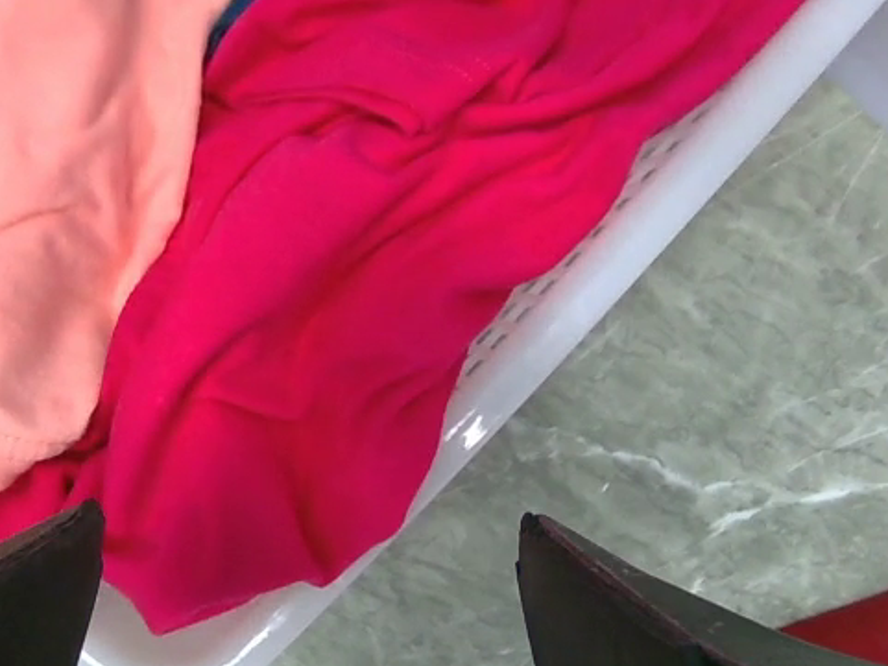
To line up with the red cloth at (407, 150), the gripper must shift right.
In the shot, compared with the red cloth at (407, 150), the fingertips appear lower.
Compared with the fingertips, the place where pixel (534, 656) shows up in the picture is lower.
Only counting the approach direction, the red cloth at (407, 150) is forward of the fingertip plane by 10.5 cm.
